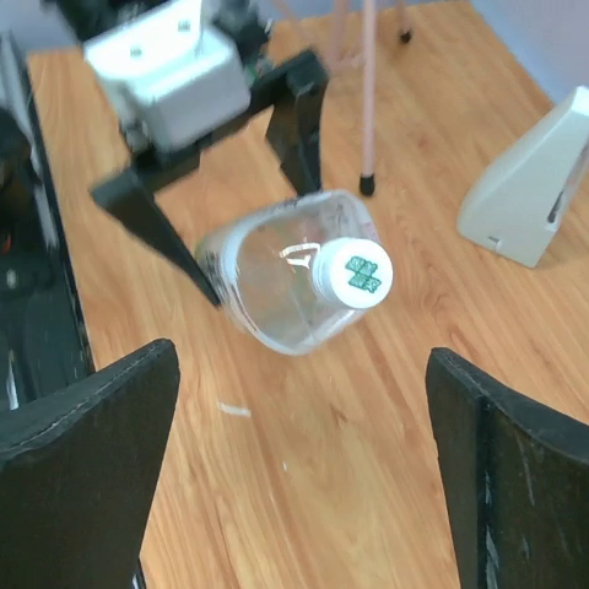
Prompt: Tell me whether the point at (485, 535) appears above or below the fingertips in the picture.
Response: below

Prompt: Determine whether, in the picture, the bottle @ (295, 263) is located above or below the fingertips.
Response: above

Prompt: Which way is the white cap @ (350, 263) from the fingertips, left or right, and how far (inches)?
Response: right 0.7 inches

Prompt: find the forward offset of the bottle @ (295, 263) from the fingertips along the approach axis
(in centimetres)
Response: 9.8 centimetres

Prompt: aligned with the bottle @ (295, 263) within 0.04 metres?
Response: no

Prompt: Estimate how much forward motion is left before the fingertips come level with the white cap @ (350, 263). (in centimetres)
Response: 6.7 centimetres

